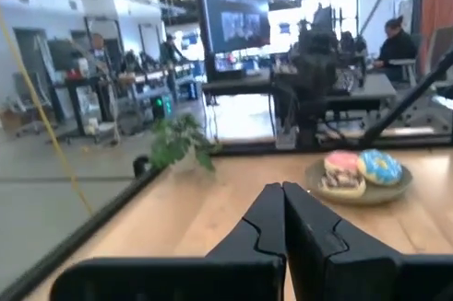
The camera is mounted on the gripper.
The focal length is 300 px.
Could you tell me whether the tiny blue donut would fit into a gap 4 cm wide?
[1] No
[2] Yes
1
